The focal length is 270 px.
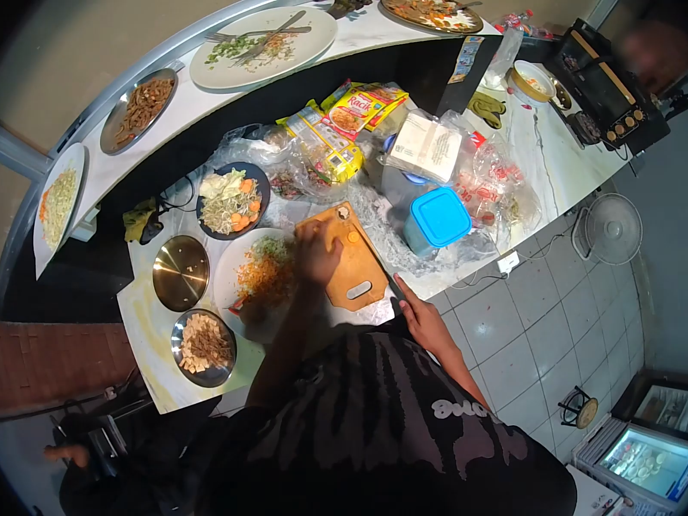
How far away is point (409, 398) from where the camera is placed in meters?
0.27

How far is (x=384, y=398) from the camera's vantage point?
266 mm

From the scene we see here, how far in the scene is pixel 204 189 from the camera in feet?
1.88

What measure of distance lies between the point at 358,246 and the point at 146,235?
2.057 ft

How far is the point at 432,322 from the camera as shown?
0.46m

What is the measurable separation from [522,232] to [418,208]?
1.222 ft

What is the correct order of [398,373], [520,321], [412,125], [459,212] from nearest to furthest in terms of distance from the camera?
[398,373] → [412,125] → [459,212] → [520,321]

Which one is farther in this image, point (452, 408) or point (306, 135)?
point (306, 135)

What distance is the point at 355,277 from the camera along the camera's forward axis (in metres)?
0.58

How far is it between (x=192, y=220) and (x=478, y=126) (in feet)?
2.82

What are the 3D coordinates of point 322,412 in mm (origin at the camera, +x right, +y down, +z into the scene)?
(-23, 163, 244)

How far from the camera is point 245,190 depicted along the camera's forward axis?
1.979 feet

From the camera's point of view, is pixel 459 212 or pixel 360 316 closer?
pixel 459 212

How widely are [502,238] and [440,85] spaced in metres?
0.41

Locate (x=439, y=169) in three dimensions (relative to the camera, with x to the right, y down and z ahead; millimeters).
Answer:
(148, -140, 380)

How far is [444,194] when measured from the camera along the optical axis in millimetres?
452

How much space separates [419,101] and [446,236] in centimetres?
43.2

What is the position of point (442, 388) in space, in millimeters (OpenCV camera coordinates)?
(118, 158, 276)

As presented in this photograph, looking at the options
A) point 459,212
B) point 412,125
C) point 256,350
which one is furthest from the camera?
point 256,350

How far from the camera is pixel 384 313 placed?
0.58 metres

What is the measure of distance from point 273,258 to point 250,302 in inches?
4.43

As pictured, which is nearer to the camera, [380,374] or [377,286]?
[380,374]

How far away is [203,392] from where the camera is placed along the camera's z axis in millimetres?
550
